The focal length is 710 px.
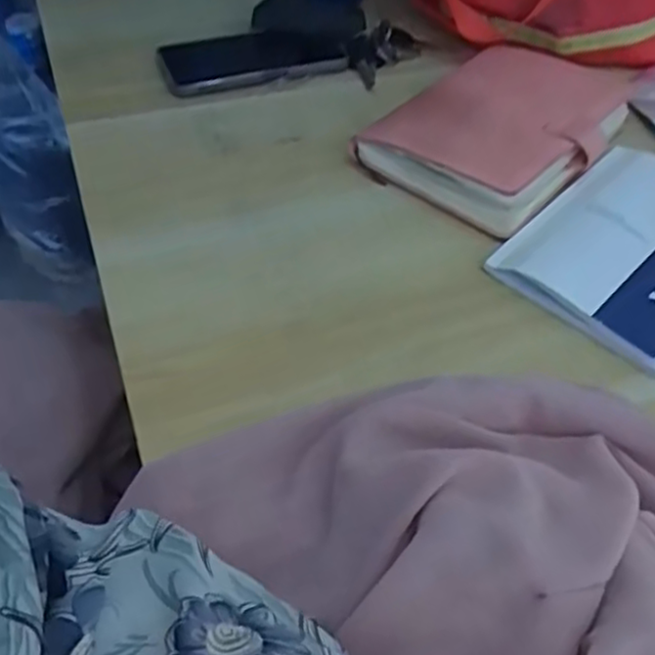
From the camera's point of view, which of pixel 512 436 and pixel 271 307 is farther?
pixel 271 307

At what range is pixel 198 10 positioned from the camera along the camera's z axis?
27.22 inches

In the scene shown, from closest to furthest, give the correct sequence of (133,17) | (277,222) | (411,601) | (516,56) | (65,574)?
(65,574) < (411,601) < (277,222) < (516,56) < (133,17)

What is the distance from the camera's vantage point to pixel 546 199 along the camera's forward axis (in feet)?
1.78

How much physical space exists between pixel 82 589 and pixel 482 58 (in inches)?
21.72

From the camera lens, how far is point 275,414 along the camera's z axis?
0.41 metres

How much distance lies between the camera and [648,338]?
0.46 metres

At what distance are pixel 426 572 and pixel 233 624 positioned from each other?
0.268ft

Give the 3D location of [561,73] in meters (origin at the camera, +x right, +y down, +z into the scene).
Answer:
(0.198, -0.215, 0.603)

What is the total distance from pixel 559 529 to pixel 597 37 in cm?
51.3

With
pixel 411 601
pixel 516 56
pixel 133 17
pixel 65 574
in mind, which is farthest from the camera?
pixel 133 17

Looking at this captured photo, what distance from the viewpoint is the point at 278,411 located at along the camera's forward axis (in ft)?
1.34

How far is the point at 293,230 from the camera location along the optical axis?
0.51 metres

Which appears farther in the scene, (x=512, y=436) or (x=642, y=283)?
(x=642, y=283)

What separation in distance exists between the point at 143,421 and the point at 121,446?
0.506 ft

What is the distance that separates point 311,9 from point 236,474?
0.55 m

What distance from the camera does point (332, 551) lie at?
32.8 cm

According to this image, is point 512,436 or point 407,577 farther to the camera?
point 512,436

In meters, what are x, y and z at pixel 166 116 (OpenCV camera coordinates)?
(-0.138, -0.181, 0.611)

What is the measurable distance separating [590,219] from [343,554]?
31.4cm

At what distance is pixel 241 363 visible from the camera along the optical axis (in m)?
0.44

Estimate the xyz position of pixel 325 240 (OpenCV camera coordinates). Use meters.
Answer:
(-0.002, -0.063, 0.511)

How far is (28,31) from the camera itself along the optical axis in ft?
3.57
